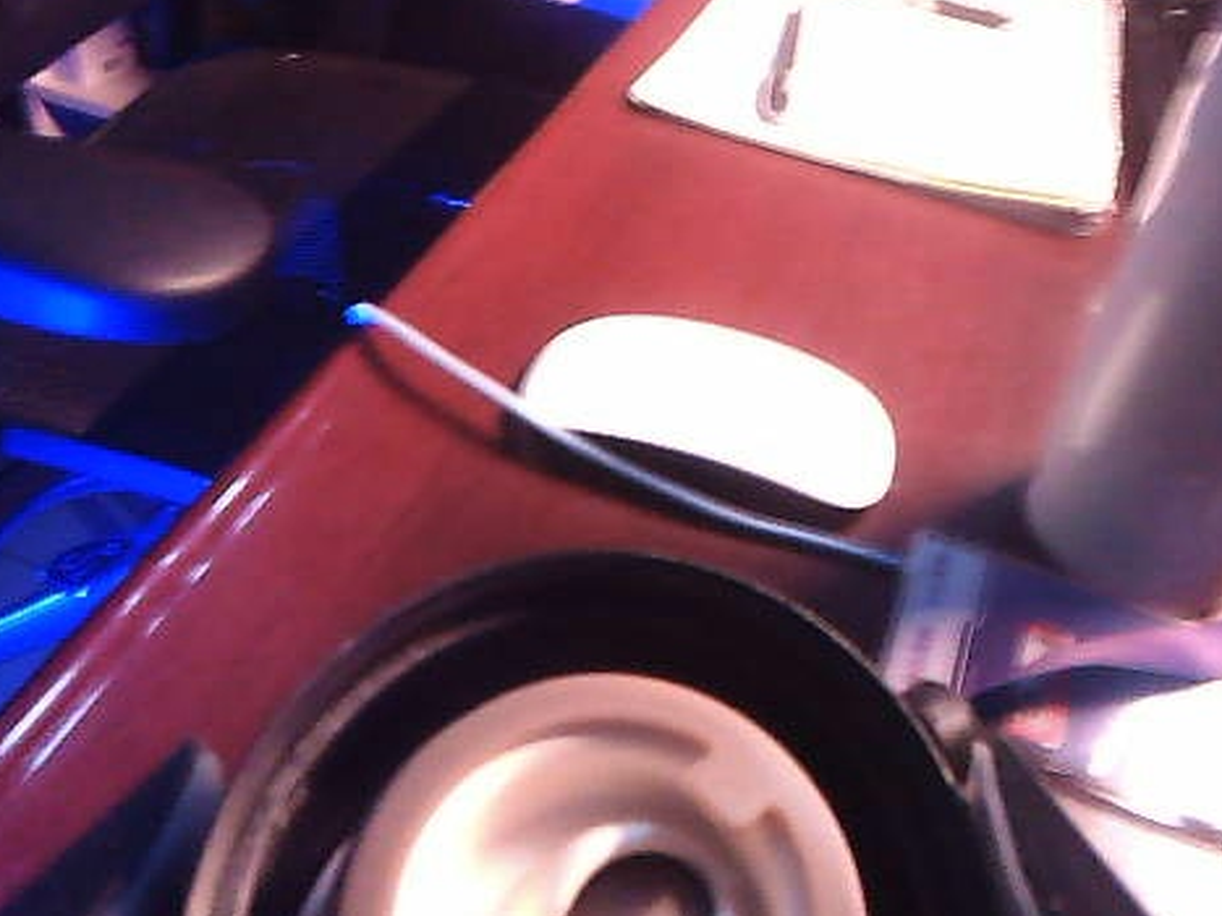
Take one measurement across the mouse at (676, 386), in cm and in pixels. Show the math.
Actual size ≈ 11.7 cm
Edge pixels: (542, 348), (896, 450)
Size in the image = √((896 − 542)² + (450 − 348)²) = 368 px
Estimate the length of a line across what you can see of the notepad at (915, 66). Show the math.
Actual size ≈ 22.2 cm
Edge pixels: (698, 15), (1118, 115)
Size in the image = √((1118 − 698)² + (115 − 15)²) = 432 px
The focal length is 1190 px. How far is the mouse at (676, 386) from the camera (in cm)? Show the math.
Depth = focal length × actual size / size in the image = 1190 × 11.7 / 368 = 37.8 cm
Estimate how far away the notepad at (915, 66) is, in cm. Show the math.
Depth = focal length × actual size / size in the image = 1190 × 22.2 / 432 = 61.2 cm
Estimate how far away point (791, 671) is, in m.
0.107
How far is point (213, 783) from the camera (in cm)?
9.4
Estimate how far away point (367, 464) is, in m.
0.337
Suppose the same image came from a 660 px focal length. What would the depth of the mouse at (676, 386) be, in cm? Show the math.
Depth = focal length × actual size / size in the image = 660 × 11.7 / 368 = 21.0 cm
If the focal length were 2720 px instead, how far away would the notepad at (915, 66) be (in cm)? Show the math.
Depth = focal length × actual size / size in the image = 2720 × 22.2 / 432 = 139.8 cm
